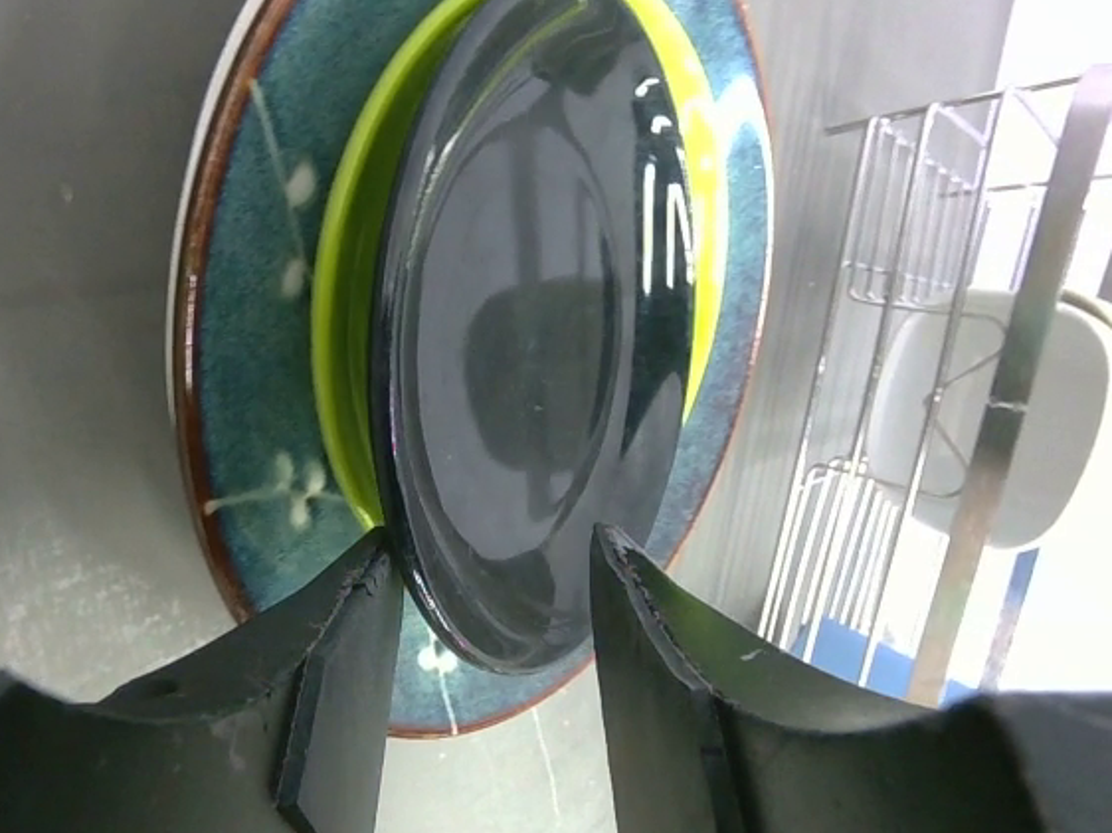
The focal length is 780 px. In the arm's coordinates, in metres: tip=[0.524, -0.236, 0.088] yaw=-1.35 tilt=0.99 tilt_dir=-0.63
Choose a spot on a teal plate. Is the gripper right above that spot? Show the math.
Teal plate: at (291, 86)
Where the gripper would land: (444, 526)
Gap right in the picture: about -0.024 m
Gap up in the picture: about 0.082 m
Picture right, in the arm's axes = (cos(yaw), sin(yaw)) = (cos(-1.35), sin(-1.35)) = (0.219, -0.976)
Picture up, in the arm's axes = (-sin(yaw), cos(yaw)) = (0.976, 0.219)
Move = gap right * picture right + gap up * picture up = -0.024 * (0.219, -0.976) + 0.082 * (0.976, 0.219) = (0.075, 0.041) m
Target = tip + move = (0.524, -0.236) + (0.075, 0.041) = (0.599, -0.195) m
Distance to move = sqrt(0.075^2 + 0.041^2) = 0.085 m
Lined up (within 0.02 m)? 0.085 >= 0.02, so no
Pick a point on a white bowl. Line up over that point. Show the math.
White bowl: at (1065, 434)
Where the gripper would land: (444, 526)
Gap right in the picture: about 0.241 m
Gap up in the picture: about -0.017 m (measured in the arm's xy plane; from this camera angle, the point appears above the landing spot)
Picture right, in the arm's axes = (cos(yaw), sin(yaw)) = (cos(-1.35), sin(-1.35)) = (0.219, -0.976)
Picture up, in the arm's axes = (-sin(yaw), cos(yaw)) = (0.976, 0.219)
Move = gap right * picture right + gap up * picture up = 0.241 * (0.219, -0.976) + (-0.017) * (0.976, 0.219) = (0.036, -0.239) m
Target = tip + move = (0.524, -0.236) + (0.036, -0.239) = (0.560, -0.475) m
Distance to move = sqrt(0.036^2 + (-0.239)^2) = 0.242 m
Already lined up (within 0.02 m)? 0.242 >= 0.02, so no
